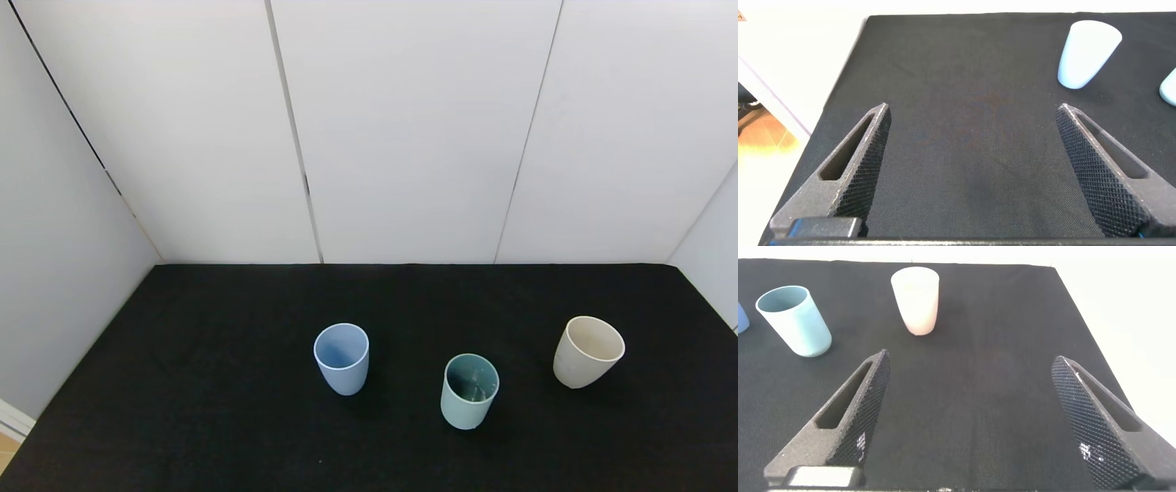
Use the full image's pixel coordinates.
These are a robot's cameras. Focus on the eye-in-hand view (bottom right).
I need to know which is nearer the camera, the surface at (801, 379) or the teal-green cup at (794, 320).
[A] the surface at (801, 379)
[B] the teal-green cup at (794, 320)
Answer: B
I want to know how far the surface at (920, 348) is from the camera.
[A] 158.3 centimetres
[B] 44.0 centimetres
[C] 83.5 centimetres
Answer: B
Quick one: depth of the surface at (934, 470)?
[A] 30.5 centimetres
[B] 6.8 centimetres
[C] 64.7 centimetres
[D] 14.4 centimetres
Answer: A
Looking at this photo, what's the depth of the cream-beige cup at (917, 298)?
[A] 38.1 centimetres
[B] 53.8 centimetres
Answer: A
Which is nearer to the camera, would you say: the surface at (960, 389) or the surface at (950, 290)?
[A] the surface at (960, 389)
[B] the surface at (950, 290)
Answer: A
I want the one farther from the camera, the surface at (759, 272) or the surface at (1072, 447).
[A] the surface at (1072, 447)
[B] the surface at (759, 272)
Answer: B
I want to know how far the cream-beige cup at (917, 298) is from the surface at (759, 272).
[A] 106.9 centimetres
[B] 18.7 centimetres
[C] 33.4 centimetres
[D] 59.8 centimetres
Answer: D
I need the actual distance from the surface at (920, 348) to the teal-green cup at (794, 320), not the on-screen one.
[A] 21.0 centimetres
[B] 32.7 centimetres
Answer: A
